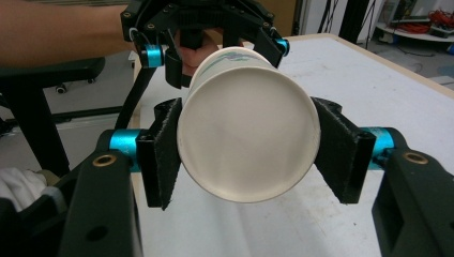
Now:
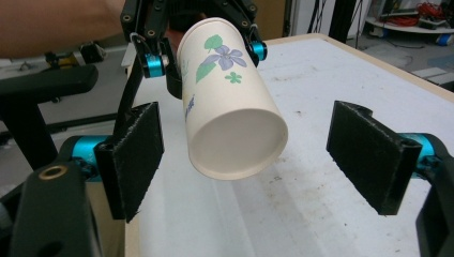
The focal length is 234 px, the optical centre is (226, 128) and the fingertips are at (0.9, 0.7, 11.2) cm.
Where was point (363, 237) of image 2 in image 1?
[372, 237]
